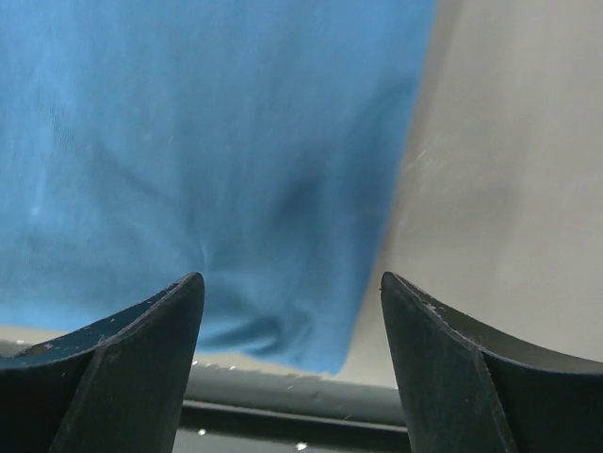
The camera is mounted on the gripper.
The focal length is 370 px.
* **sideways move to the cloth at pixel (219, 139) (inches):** left: 1.1
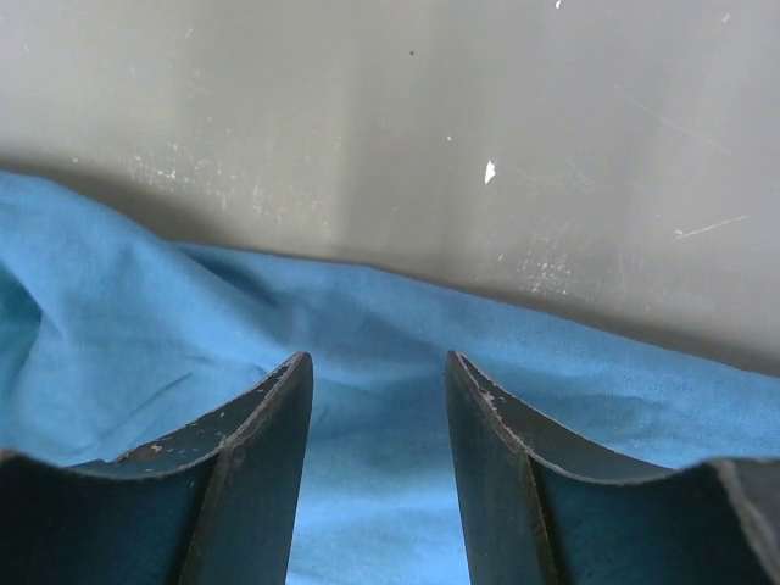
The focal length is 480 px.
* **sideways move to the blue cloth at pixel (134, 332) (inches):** left: 3.5
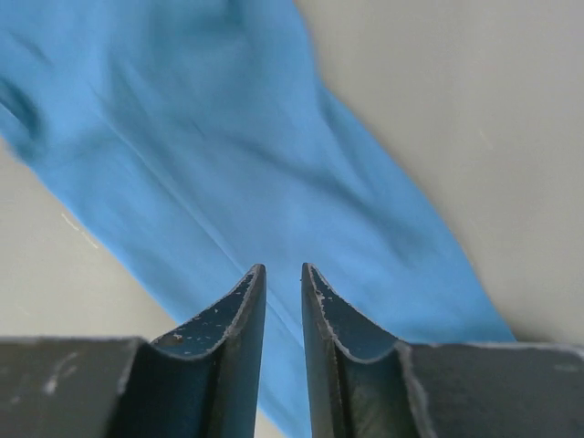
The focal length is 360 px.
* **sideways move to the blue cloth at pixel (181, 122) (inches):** left: 3.0
